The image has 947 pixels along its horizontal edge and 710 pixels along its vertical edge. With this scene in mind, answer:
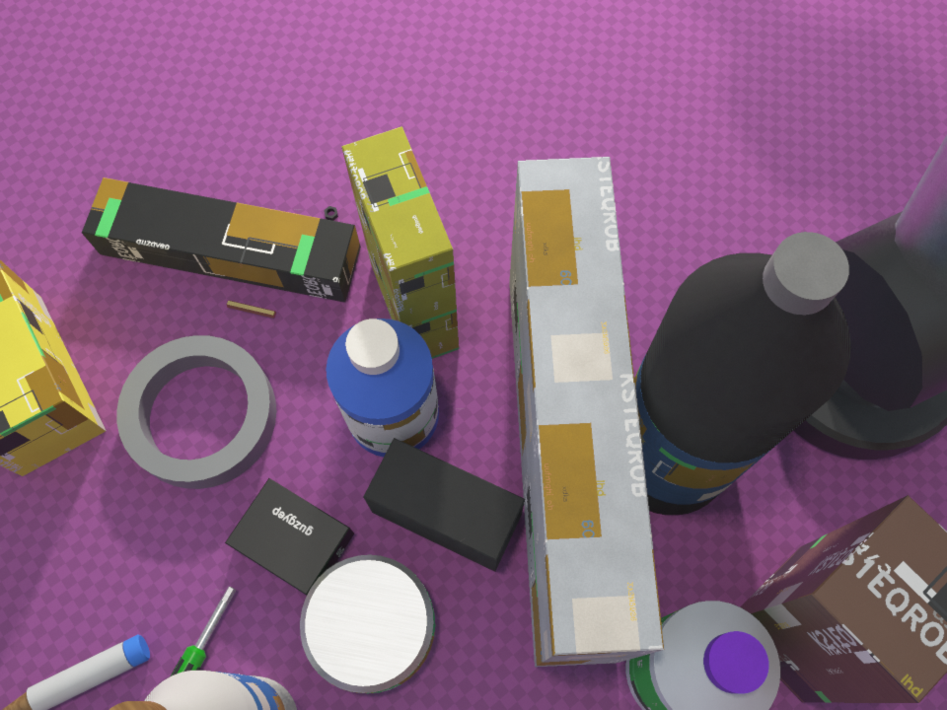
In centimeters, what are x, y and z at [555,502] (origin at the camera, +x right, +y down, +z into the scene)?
(4.2, 7.6, 49.0)

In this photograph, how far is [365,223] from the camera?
1.998 feet

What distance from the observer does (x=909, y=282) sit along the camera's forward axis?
0.510 metres

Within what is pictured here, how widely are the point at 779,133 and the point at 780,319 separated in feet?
1.362

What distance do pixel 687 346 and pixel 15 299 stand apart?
1.480 feet

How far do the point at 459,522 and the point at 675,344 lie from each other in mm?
216

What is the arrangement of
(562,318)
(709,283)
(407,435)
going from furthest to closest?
(407,435) > (562,318) > (709,283)

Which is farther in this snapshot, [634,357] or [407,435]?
[634,357]

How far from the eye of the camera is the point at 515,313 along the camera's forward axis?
65.9 centimetres

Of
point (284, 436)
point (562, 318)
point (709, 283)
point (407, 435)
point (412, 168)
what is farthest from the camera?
point (284, 436)

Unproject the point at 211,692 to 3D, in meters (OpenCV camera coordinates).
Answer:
(-0.130, 0.168, 0.476)

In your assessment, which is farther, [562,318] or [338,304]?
[338,304]

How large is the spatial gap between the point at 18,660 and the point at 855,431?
578mm

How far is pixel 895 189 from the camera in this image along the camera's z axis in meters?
0.747

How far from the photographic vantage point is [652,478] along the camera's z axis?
592 millimetres

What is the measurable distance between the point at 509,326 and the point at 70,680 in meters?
0.378

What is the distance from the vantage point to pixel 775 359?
0.416 metres

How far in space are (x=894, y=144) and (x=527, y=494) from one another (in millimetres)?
420

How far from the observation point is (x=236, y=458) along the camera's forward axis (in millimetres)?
653

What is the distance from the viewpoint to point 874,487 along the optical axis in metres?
0.667

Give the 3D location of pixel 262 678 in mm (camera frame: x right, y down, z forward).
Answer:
(-132, 203, 601)

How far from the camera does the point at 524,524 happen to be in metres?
0.660

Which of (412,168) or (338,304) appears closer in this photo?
(412,168)
